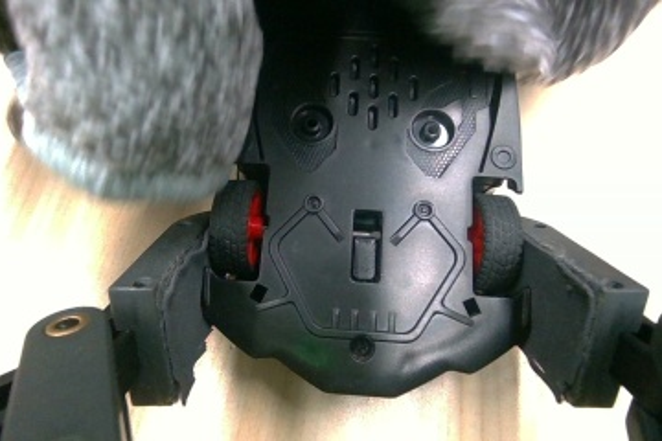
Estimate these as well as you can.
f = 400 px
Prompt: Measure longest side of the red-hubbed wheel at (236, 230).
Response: About 2.1 centimeters.

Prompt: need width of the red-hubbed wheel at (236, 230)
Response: About 1.1 centimeters.

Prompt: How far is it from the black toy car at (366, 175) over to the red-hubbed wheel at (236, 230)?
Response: About 2.9 centimeters.

